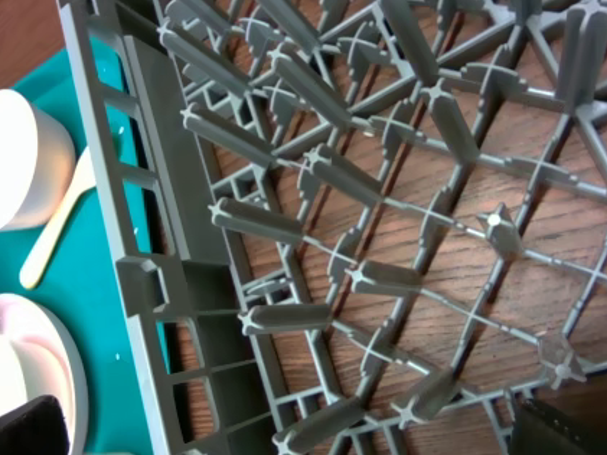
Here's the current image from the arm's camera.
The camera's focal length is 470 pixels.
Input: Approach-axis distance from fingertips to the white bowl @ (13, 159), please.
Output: 29.2 centimetres
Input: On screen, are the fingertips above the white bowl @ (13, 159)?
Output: no
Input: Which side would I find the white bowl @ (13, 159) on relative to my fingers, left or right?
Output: left
